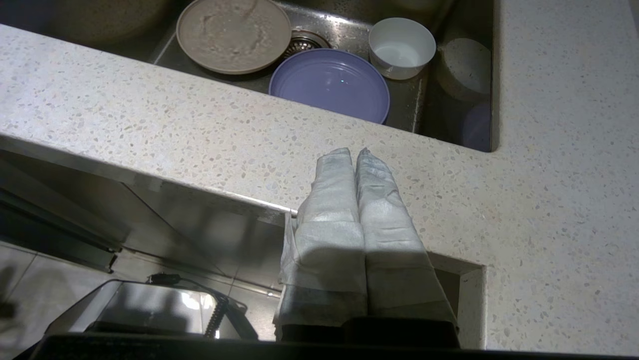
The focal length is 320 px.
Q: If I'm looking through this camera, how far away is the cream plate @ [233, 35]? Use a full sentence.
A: The estimated depth of the cream plate @ [233, 35] from the camera is 21.8 in.
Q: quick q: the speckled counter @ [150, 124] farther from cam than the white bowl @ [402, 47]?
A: No
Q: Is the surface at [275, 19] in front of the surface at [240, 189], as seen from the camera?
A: No
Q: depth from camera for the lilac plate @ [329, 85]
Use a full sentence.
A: Measured from the camera, the lilac plate @ [329, 85] is 21.0 in away.
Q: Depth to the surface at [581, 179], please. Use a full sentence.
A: The surface at [581, 179] has a depth from the camera of 10.0 in.
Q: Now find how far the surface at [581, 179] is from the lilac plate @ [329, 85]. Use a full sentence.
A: The vector from the lilac plate @ [329, 85] to the surface at [581, 179] has a length of 14.7 in.
